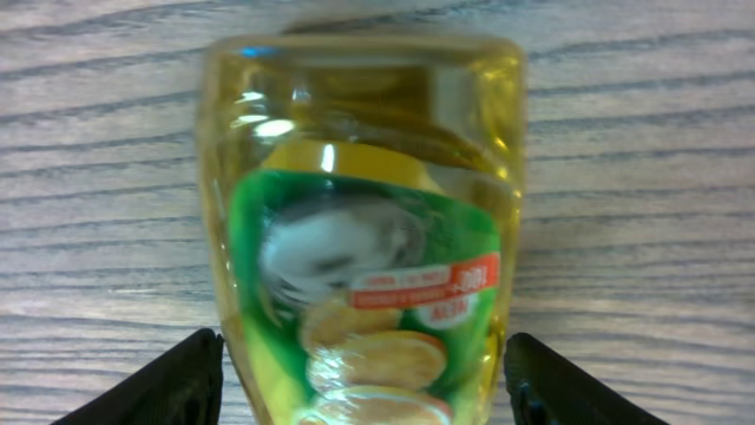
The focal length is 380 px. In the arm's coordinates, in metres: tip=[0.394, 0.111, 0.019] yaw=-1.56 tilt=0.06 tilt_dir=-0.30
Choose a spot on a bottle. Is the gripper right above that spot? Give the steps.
Bottle: pixel (366, 224)
Spot straight below the gripper: (373, 351)
Gap right in the picture: about -0.002 m
Gap up in the picture: about 0.038 m
Picture right, in the arm's axes = (cos(yaw), sin(yaw)) = (cos(-1.56), sin(-1.56)) = (0.011, -1.000)
Picture up, in the arm's axes = (-sin(yaw), cos(yaw)) = (1.000, 0.011)
Move = gap right * picture right + gap up * picture up = -0.002 * (0.011, -1.000) + 0.038 * (1.000, 0.011) = (0.038, 0.002) m
New position = tip + move = (0.394, 0.111) + (0.038, 0.002) = (0.432, 0.113) m
Length of the move = sqrt(0.038^2 + 0.002^2) = 0.038 m
Lined up (within 0.02 m)? 0.038 >= 0.02, so no
